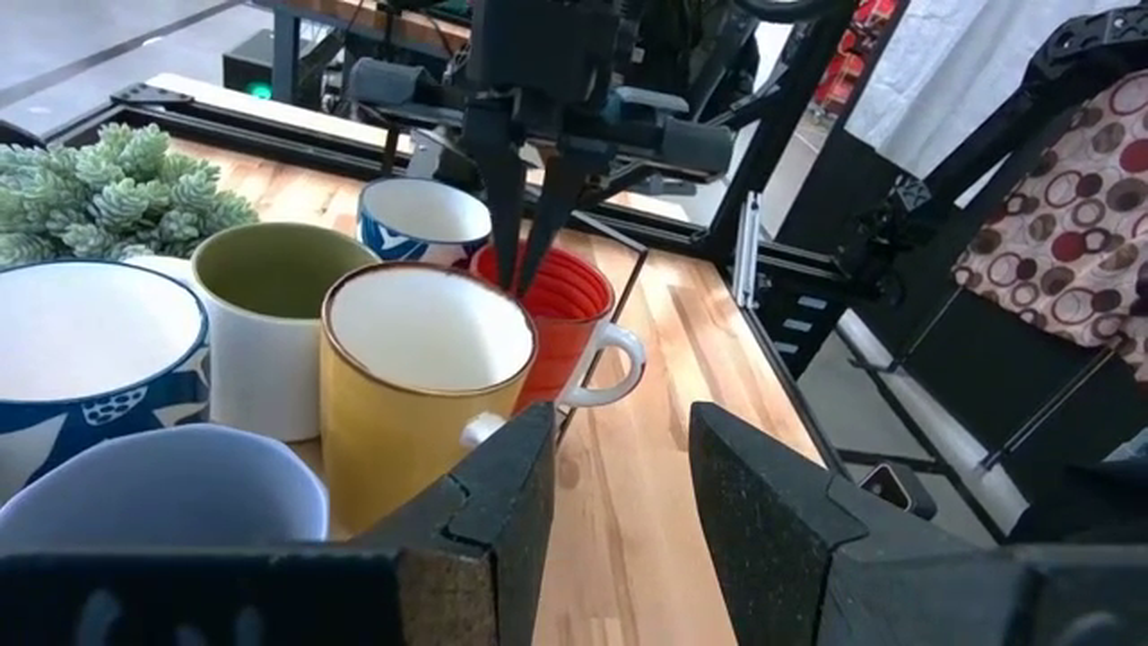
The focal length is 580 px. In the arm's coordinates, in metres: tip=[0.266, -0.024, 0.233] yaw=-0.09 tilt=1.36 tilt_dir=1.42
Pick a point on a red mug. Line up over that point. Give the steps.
Red mug: at (567, 302)
Where the gripper would land: below the image
Offset right in the image ≈ 0.013 m
Offset up in the image ≈ 0.230 m
Image right, in the arm's axes = (cos(yaw), sin(yaw)) = (cos(-0.09), sin(-0.09)) = (0.996, -0.090)
Image up, in the arm's axes = (-sin(yaw), cos(yaw)) = (0.090, 0.996)
Move = offset right × image right + offset up × image up = 0.013 × (0.996, -0.090) + 0.230 × (0.090, 0.996) = (0.034, 0.228) m
Target = tip + move = (0.266, -0.024) + (0.034, 0.228) = (0.300, 0.204) m
Length of the move = √(0.034² + 0.228²) = 0.231 m
Lined up before the move (within 0.02 m)? 0.231 ≥ 0.02, so no
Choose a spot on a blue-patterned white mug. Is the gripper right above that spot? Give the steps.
Blue-patterned white mug: at (101, 322)
Where the gripper would land: below the image
Offset right in the image ≈ -0.173 m
Offset up in the image ≈ 0.103 m
Image right, in the arm's axes = (cos(yaw), sin(yaw)) = (cos(-0.09), sin(-0.09)) = (0.996, -0.090)
Image up, in the arm's axes = (-sin(yaw), cos(yaw)) = (0.090, 0.996)
Move = offset right × image right + offset up × image up = -0.173 × (0.996, -0.090) + 0.103 × (0.090, 0.996) = (-0.163, 0.118) m
Target = tip + move = (0.266, -0.024) + (-0.163, 0.118) = (0.103, 0.094) m
Length of the move = √((-0.163)² + 0.118²) = 0.201 m
Lined up (within 0.02 m)? 0.201 ≥ 0.02, so no
